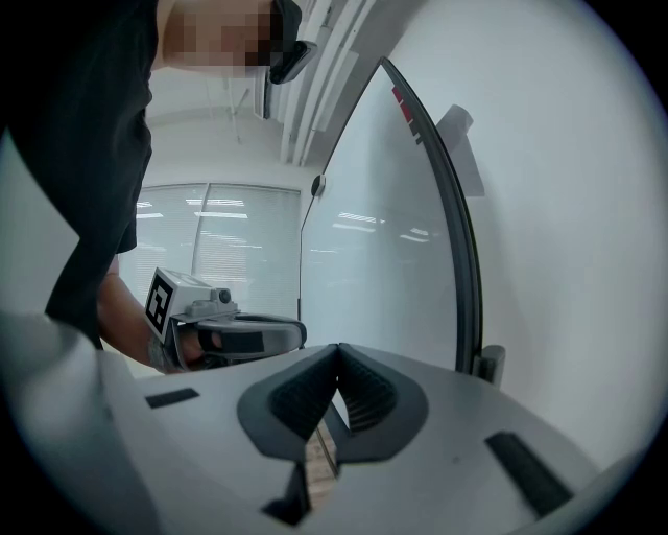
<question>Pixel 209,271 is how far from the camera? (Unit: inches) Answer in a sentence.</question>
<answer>The distance from the camera to pixel 209,271 is 48.5 inches.</answer>
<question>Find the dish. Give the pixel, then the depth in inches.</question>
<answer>This photo doesn't show any dish.</answer>
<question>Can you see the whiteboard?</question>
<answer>yes</answer>
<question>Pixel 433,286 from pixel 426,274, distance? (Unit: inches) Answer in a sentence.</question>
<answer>A string stretched from pixel 433,286 to pixel 426,274 would measure 0.7 inches.</answer>
